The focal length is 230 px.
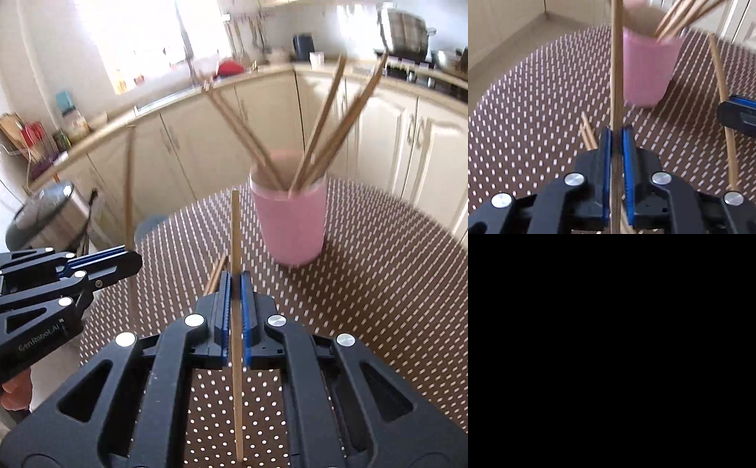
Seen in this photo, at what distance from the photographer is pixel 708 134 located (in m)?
0.289

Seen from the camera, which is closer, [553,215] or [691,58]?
[553,215]

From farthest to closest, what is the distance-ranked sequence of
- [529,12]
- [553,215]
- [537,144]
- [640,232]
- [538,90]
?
1. [529,12]
2. [538,90]
3. [537,144]
4. [640,232]
5. [553,215]

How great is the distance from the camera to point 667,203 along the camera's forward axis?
0.080m

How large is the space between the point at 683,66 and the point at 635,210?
1.038ft

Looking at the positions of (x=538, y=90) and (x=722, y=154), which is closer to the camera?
(x=722, y=154)

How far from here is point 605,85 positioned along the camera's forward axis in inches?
12.77

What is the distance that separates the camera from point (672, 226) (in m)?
0.065

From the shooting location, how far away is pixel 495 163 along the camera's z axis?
24.8 centimetres

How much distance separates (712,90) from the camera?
1.079ft

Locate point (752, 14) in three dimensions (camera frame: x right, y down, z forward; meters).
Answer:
(0.655, -0.444, 0.861)

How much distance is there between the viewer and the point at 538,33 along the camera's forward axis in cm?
144.4

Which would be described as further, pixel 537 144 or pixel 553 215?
pixel 537 144

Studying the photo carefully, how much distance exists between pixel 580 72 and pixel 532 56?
0.087 metres

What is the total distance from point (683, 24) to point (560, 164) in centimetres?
20.0

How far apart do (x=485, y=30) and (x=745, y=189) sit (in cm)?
133.8

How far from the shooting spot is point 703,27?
1048 mm

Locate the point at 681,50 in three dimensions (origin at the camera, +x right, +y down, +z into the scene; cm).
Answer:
(11.9, -11.1, 37.7)

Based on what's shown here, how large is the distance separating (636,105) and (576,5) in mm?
1260

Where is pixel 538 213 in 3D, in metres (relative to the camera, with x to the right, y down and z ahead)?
(-0.023, 0.032, 0.069)

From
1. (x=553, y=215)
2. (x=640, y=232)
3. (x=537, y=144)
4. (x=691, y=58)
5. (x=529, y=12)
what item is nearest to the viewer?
(x=553, y=215)

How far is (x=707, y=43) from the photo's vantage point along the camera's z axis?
0.391 m

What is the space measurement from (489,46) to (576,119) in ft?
3.892
